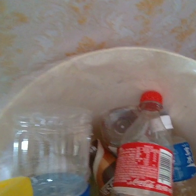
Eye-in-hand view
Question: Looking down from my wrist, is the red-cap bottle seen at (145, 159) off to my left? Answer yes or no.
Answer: no

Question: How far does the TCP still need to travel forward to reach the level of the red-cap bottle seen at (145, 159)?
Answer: approximately 74 millimeters

